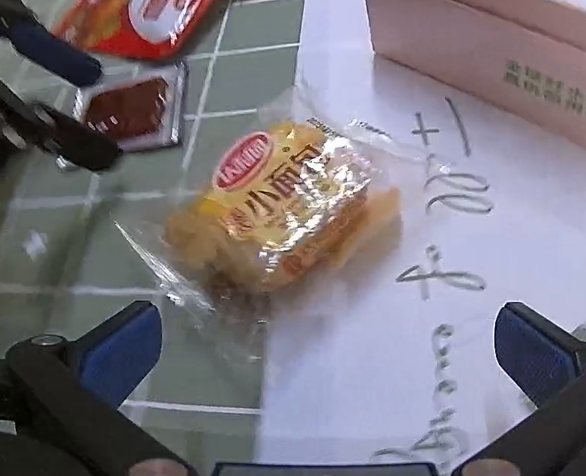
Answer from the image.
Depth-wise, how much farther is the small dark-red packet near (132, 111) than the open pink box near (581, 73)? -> Depth difference is 4 in.
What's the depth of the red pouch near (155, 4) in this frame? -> I'd say 13 in.
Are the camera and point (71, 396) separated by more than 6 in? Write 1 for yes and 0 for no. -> 0
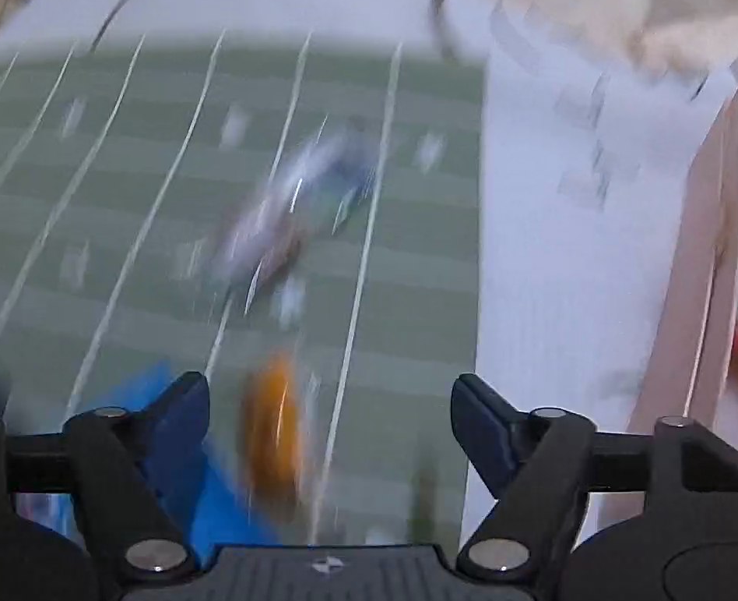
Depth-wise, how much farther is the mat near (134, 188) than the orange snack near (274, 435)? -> Depth difference is 3 in.
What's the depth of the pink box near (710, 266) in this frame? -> I'd say 7 in.
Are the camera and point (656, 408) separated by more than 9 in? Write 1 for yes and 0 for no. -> 0
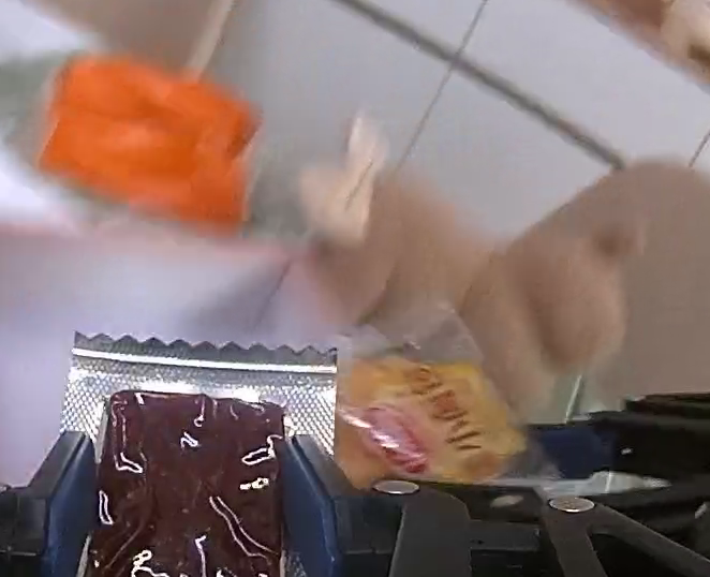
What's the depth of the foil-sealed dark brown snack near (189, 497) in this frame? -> I'd say 5 in.
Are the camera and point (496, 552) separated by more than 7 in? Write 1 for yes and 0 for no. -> 0
